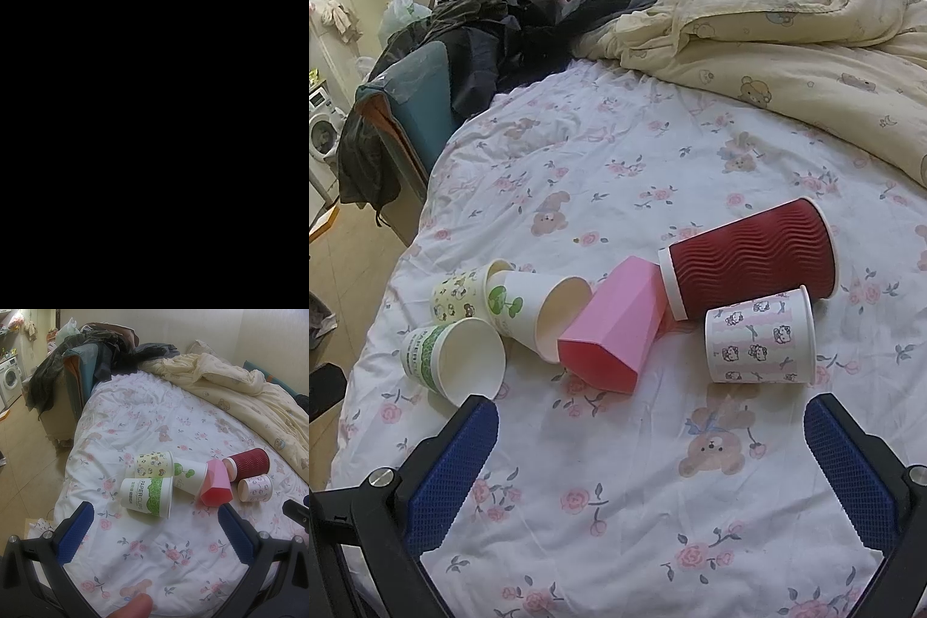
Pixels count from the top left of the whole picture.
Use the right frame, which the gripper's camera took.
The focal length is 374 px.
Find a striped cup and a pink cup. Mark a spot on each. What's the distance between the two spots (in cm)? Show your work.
Striped cup: pixel (759, 338), depth ~ 22.9 cm
Pink cup: pixel (616, 326), depth ~ 25.1 cm
Difference in the image plane ~ 9.2 cm
Depth difference = 25.1 - 22.9 = 2.2 cm
Total distance = sqrt(difference in the image plane**2 + depth difference**2) = sqrt(9.2**2 + 2.2**2) = 9.5 cm
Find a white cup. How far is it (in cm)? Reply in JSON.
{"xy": [537, 313], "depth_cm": 25.9}
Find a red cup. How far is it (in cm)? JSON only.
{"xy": [751, 265], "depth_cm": 25.9}
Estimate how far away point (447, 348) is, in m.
0.25
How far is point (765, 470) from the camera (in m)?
0.22
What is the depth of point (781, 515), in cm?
19.3
